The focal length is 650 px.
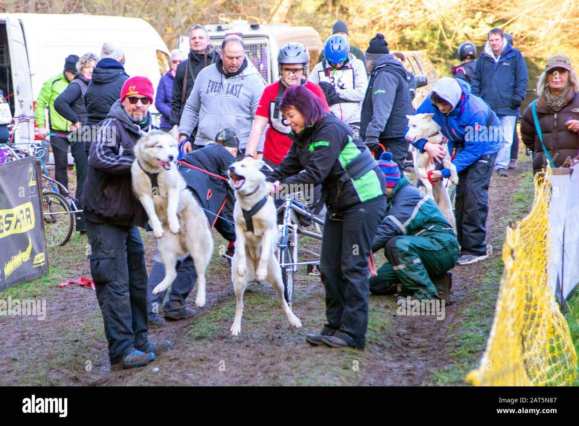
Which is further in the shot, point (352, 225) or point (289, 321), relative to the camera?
point (289, 321)

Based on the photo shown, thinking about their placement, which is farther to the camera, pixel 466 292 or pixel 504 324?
pixel 466 292

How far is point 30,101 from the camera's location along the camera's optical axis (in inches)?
488

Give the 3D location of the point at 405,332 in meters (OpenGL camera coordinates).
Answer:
(0.99, -1.01, -5.52)

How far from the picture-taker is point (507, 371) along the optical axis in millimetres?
3234

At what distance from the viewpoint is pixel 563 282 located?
5539mm

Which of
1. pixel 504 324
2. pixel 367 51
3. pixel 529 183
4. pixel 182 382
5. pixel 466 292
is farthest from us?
pixel 529 183

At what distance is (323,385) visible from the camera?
4.13 meters

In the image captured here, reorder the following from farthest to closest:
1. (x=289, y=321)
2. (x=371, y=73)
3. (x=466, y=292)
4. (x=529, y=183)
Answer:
1. (x=529, y=183)
2. (x=371, y=73)
3. (x=466, y=292)
4. (x=289, y=321)

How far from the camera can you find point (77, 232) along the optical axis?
30.5 ft

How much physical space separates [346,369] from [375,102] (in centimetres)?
377

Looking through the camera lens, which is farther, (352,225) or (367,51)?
(367,51)

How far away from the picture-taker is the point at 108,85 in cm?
781

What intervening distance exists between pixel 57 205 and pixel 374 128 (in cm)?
440

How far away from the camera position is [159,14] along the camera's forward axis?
1930cm

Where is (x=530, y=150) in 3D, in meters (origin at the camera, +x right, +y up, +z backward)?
(2.78, 0.73, -7.50)

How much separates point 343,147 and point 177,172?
1178 mm

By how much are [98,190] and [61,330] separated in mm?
1918

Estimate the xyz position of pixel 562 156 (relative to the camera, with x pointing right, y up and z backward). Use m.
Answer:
(2.88, 0.60, -6.84)

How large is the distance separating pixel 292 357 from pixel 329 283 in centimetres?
61

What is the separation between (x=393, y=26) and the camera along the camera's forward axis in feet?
76.1

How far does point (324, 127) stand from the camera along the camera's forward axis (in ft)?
14.7

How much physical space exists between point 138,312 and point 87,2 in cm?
1567
